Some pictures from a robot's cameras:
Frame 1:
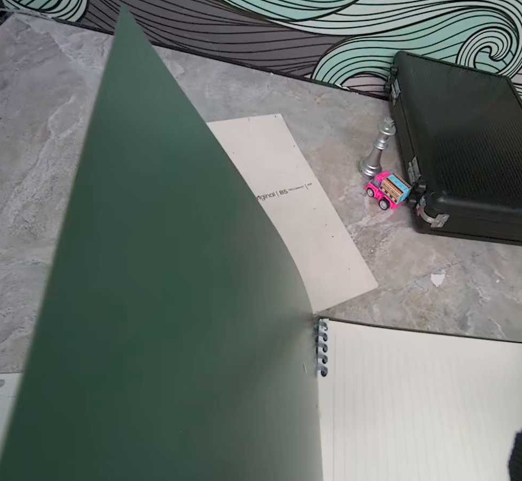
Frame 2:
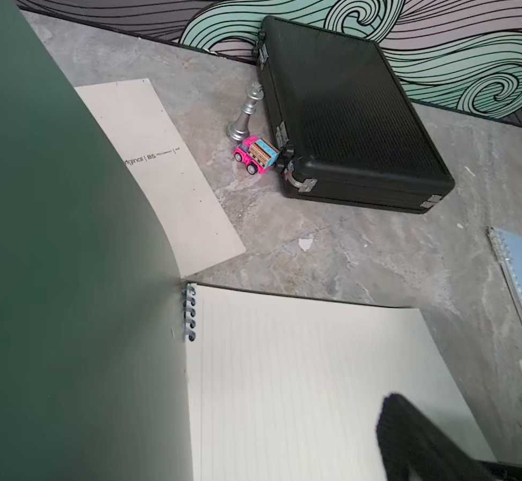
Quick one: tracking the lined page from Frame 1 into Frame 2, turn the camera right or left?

left

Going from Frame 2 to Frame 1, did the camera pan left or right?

left

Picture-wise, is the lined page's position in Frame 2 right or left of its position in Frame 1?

left

